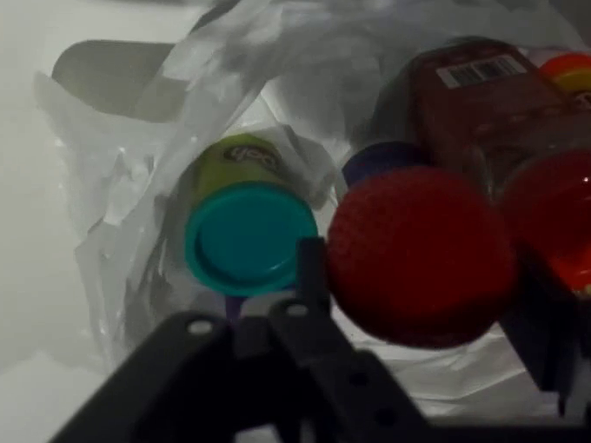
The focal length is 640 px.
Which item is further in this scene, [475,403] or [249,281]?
[475,403]

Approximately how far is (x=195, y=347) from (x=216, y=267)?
0.137 metres

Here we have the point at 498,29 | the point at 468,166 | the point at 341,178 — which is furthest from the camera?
the point at 341,178

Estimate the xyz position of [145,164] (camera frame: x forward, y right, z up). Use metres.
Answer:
(0.203, -0.048, 0.018)

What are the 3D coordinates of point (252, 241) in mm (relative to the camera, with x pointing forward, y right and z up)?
(242, -16, -7)

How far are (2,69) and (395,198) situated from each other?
175 mm

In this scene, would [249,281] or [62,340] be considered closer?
[249,281]

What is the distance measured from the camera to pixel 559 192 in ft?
0.611

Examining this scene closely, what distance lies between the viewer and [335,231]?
0.152 metres

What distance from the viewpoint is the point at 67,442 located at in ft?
0.298

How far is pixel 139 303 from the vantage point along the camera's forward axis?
0.703 feet

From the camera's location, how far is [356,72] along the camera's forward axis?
10.10 inches

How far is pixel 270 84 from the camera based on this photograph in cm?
25.5

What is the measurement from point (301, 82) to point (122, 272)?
10.5 centimetres

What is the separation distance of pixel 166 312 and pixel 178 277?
16 mm

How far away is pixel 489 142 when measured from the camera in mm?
206

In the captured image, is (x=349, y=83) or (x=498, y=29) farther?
(x=349, y=83)

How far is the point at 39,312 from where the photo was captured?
320mm

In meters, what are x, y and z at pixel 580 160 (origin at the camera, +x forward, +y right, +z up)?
(0.189, 0.085, 0.018)

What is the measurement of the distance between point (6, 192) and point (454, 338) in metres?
0.212

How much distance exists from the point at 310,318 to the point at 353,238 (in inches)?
1.17

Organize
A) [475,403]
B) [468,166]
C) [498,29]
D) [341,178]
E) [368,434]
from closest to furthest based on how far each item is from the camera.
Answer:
[368,434] → [468,166] → [498,29] → [341,178] → [475,403]

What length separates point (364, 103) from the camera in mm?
268
